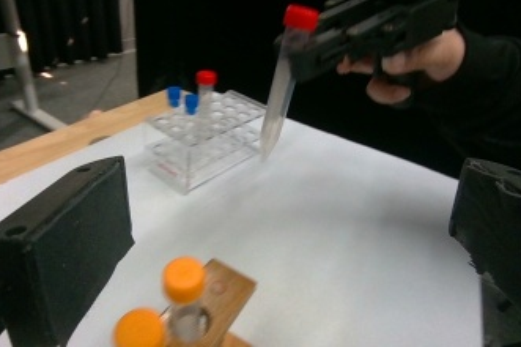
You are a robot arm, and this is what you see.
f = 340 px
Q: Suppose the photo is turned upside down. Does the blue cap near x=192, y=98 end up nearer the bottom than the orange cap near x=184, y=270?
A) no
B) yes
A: B
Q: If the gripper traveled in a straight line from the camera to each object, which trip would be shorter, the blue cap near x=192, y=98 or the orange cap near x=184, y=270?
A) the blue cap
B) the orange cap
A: B
